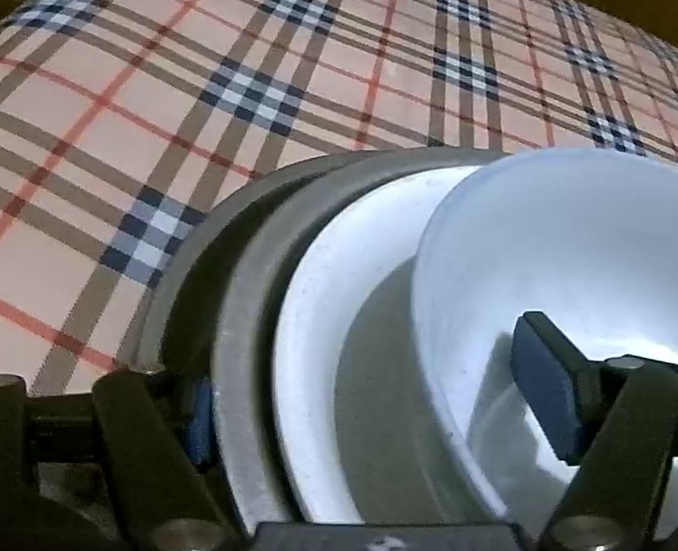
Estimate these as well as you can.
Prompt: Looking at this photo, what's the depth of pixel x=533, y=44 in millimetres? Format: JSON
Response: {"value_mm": 428}

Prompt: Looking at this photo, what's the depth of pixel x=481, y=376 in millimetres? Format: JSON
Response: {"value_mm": 149}

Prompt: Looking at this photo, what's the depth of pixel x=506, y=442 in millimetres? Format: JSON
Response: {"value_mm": 143}

